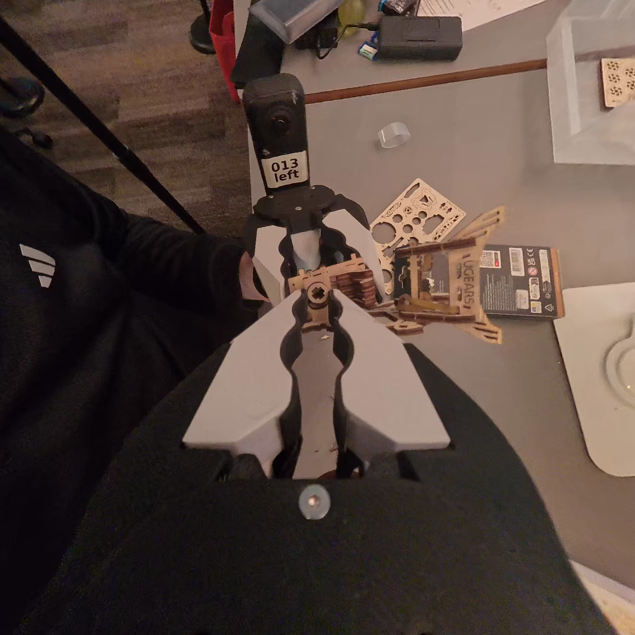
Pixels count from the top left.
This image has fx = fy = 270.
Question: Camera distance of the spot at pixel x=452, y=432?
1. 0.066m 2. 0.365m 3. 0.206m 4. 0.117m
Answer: 1

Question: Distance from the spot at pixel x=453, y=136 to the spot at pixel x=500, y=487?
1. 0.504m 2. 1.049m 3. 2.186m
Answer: 1

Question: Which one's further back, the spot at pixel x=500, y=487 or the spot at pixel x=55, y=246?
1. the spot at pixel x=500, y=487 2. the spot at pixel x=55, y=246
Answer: 2

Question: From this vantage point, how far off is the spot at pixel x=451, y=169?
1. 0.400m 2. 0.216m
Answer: 1

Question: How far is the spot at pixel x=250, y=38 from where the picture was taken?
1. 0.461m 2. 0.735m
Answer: 1

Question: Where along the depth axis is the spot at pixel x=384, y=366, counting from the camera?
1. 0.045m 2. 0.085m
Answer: 2

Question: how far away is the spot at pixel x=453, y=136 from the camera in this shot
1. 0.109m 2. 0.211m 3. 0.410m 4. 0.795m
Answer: 3

